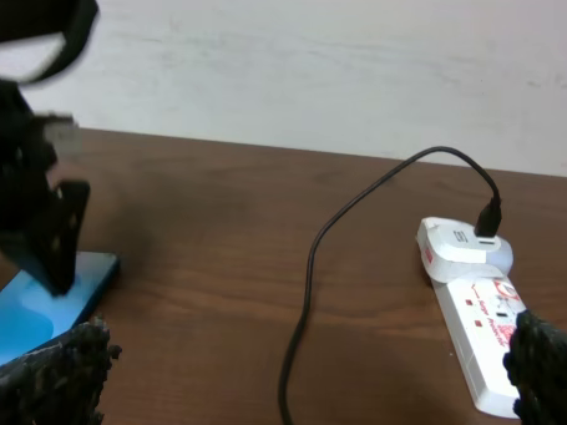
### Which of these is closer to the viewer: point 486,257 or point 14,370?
point 14,370

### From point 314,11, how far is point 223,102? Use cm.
17.4

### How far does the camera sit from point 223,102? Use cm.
57.7

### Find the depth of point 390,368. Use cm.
28.5

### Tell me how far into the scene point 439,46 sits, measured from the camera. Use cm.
49.9

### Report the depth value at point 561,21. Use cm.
46.7

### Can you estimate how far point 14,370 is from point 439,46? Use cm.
54.5

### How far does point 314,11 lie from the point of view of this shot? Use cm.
49.8

